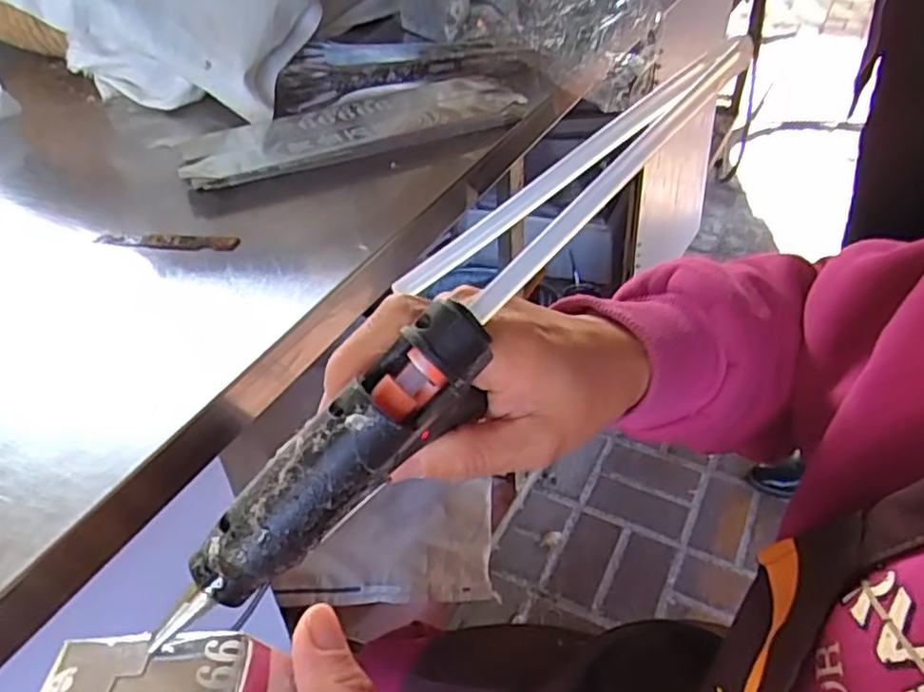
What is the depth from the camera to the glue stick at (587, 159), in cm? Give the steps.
Edge pixels: (390, 289), (751, 42)
True size parallel to the image plane ~ 13.4 cm
Apparent size = sqrt((751 - 390)**2 + (289 - 42)**2) = 437 px
Focal length ~ 690 px
Distance = focal length * true size / apparent size = 690 * 13.4 / 437 = 21.2 cm
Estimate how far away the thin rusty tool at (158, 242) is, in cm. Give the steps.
Edge pixels: (94, 240), (239, 244)
True size parallel to the image plane ~ 10.0 cm
Apparent size = sqrt((239 - 94)**2 + (244 - 240)**2) = 145 px
Distance = focal length * true size / apparent size = 690 * 10.0 / 145 = 47.6 cm
